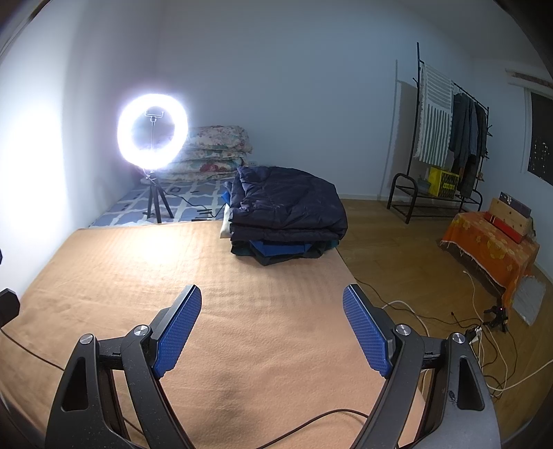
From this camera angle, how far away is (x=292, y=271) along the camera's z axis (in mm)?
503

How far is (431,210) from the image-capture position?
5.939ft

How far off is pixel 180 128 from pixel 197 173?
60.0cm

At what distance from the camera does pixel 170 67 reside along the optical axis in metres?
1.130

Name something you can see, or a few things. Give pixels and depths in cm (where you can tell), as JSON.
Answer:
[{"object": "clothes rack", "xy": [416, 109]}, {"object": "lit ring light", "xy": [152, 131]}, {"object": "tan blanket", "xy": [172, 276], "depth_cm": 45.8}]

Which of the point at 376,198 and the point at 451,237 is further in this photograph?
the point at 376,198

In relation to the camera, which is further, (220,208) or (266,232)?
(220,208)

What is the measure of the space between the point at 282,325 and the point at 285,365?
8.4cm

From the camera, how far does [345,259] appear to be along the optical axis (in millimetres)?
1102

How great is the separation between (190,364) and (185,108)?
5.386 ft

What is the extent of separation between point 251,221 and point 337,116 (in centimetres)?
156.1

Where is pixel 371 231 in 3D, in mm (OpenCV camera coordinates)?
(706, 16, 1394)

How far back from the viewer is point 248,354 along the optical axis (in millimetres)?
302

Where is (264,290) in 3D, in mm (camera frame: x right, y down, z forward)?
(-18, 131, 439)

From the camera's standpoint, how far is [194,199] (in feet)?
3.102

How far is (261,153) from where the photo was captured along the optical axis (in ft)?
5.296

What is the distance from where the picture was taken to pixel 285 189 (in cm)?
55.4

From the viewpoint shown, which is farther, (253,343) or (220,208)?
(220,208)
